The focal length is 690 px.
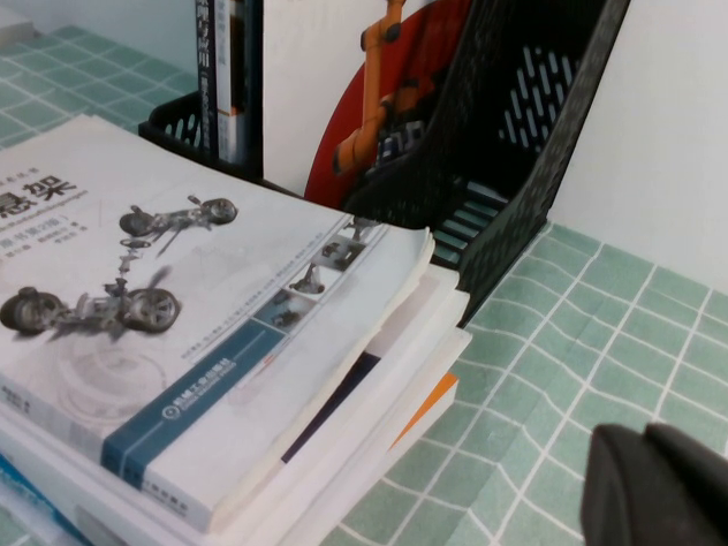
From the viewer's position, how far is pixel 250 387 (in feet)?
1.001

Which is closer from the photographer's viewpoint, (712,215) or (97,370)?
(97,370)

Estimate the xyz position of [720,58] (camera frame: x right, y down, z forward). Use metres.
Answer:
(0.264, -0.159, 0.524)

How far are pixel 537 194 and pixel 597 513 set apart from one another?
0.464 meters

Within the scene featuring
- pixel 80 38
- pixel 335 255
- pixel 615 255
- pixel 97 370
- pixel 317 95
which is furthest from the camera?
pixel 80 38

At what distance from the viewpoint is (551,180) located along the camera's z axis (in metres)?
0.590

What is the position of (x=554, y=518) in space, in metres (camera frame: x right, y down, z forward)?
(0.108, 0.140, 0.398)

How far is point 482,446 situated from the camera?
0.423 metres

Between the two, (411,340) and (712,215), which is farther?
(712,215)

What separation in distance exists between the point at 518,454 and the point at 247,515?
0.677ft

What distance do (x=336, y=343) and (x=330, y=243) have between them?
2.96 inches

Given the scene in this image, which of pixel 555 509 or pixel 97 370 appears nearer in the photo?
pixel 97 370

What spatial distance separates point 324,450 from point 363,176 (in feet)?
1.046

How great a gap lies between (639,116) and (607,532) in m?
0.538

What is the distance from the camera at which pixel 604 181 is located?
2.027ft

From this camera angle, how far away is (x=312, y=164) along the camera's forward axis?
1.693 ft

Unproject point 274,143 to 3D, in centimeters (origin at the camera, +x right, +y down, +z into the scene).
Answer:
(-6.1, -8.9, 47.5)

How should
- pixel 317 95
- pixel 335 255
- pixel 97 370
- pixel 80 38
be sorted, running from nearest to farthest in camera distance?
1. pixel 97 370
2. pixel 335 255
3. pixel 317 95
4. pixel 80 38

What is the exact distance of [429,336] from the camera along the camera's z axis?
37.1cm

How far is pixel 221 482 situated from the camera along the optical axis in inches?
10.61

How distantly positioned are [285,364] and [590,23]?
1.307 feet

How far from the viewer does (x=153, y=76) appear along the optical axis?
79.8cm

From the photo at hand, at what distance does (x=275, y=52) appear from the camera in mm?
431
